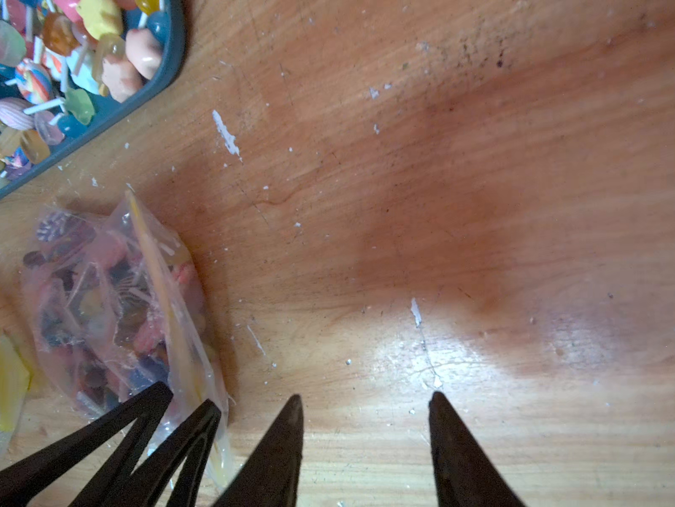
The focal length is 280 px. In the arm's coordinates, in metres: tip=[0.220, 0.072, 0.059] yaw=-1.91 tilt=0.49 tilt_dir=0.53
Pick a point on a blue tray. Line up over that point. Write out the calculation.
Blue tray: at (111, 111)
Spot straight below the gripper: (407, 342)
Offset right in the picture ~ -0.206 m
Offset up in the picture ~ 0.118 m
Picture right, in the arm's axes = (cos(yaw), sin(yaw)) = (cos(-1.91), sin(-1.91)) = (-0.333, -0.943)
Picture up, in the arm's axes = (-sin(yaw), cos(yaw)) = (0.943, -0.333)
Move = offset right * picture right + offset up * picture up = -0.206 * (-0.333, -0.943) + 0.118 * (0.943, -0.333) = (0.180, 0.155) m
Goal = tip + move = (0.220, 0.072) + (0.180, 0.155) = (0.400, 0.227) m
Length of the move = sqrt(0.180**2 + 0.155**2) = 0.238 m
Lined up before moving (within 0.02 m)? 0.238 >= 0.02, so no
